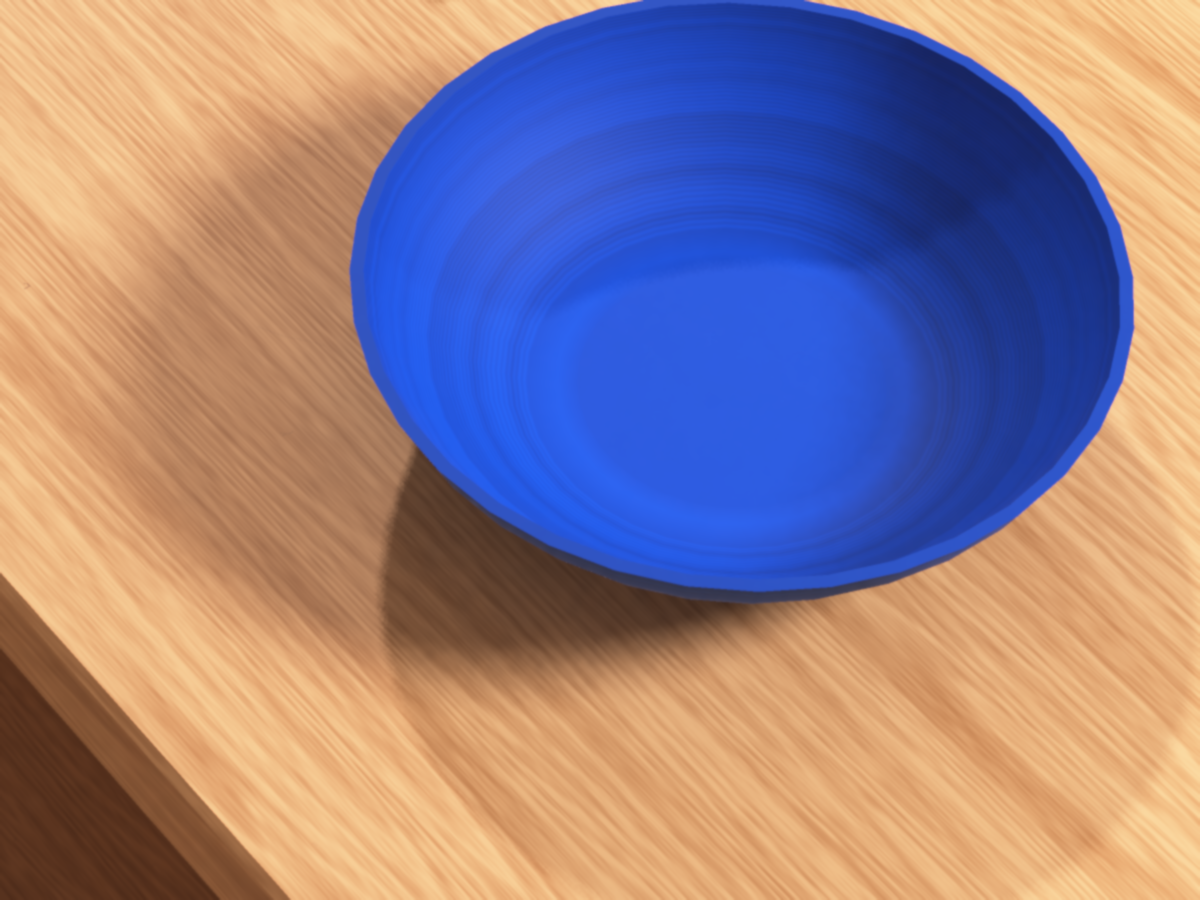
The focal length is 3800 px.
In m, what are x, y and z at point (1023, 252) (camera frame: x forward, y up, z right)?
(0.838, 0.044, 0.093)

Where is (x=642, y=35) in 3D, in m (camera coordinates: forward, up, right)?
(0.856, 0.093, 0.010)

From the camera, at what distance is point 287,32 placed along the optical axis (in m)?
0.90

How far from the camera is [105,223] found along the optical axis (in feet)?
2.83

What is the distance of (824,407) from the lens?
83.2 centimetres

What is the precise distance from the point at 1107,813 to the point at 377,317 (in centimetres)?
18.4

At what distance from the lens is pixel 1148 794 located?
2.551 ft

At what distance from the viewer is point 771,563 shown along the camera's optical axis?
2.623 feet

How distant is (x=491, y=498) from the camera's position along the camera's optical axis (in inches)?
30.19

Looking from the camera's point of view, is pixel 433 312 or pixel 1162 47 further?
pixel 1162 47

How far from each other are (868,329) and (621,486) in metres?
0.07

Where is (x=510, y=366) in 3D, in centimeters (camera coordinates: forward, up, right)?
(83.3, 1.8, -2.0)

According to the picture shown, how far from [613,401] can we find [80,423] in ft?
0.38

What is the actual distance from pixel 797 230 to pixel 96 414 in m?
0.16

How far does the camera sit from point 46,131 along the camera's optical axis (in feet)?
2.89

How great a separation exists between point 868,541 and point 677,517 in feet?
0.14

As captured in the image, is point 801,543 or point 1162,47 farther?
point 1162,47

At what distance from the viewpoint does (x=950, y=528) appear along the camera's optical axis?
2.602 ft

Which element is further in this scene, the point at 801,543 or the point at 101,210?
the point at 101,210

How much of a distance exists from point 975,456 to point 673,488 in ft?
0.21

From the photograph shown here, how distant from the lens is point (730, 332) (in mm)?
845
